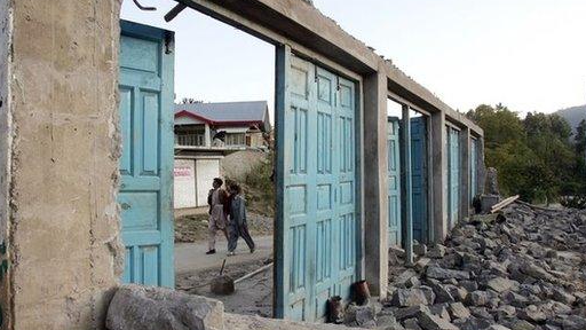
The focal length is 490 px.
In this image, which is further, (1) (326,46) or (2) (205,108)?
(2) (205,108)

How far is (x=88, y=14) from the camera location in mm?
2323

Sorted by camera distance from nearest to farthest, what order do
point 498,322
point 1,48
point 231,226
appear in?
point 1,48, point 498,322, point 231,226

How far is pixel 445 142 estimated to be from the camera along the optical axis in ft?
33.5

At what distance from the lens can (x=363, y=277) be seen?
5.84 meters

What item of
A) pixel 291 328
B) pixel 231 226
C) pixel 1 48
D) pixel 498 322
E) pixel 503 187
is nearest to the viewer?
pixel 1 48

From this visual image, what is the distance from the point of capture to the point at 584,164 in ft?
90.3

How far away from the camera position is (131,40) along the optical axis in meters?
3.12

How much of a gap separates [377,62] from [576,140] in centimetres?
3586

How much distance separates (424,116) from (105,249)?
26.4 ft

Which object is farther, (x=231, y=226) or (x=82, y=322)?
(x=231, y=226)

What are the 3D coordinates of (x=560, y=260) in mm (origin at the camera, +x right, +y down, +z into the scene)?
(4365, 1561, 8191)

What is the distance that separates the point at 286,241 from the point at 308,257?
22.3 inches

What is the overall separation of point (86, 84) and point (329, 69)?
325 cm

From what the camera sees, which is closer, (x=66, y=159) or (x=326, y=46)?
(x=66, y=159)

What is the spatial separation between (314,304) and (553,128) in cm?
4187

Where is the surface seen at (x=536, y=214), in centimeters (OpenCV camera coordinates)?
(730, 149, 1499)

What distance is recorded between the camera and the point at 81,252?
2263 millimetres

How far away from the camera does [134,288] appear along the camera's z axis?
2.39 meters

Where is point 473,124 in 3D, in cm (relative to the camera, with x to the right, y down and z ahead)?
(503, -114, 1381)

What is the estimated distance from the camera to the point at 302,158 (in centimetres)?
456

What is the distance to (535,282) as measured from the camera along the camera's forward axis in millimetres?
6300

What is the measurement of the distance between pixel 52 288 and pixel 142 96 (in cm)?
144
